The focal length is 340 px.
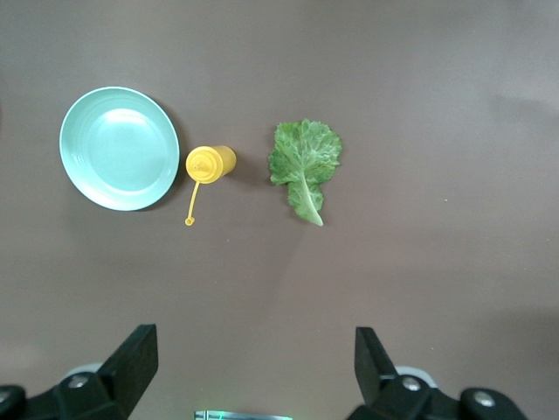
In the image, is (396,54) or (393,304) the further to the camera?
(393,304)

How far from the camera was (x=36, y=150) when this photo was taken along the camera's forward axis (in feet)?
1.899

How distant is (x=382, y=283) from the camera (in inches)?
23.85

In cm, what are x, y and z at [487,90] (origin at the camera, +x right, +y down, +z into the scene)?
(32.7, -19.2, 53.2)

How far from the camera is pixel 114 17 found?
0.530m

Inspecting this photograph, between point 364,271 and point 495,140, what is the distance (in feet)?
1.003

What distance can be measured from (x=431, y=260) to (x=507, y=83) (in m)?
0.309

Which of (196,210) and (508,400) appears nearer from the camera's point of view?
(508,400)

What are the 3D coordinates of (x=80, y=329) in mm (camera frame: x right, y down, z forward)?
(-389, 228, 648)

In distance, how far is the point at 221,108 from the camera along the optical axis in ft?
1.815

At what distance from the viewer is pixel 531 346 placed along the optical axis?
0.621 m

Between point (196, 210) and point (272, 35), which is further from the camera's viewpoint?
point (196, 210)

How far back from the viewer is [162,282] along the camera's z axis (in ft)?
2.038

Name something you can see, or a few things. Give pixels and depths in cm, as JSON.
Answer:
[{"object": "lettuce leaf", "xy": [304, 162], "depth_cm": 54.7}]

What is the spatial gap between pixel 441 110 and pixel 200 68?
1.292 ft

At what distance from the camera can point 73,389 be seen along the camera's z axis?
0.101m

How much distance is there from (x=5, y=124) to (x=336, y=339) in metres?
0.695

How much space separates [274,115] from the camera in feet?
1.814
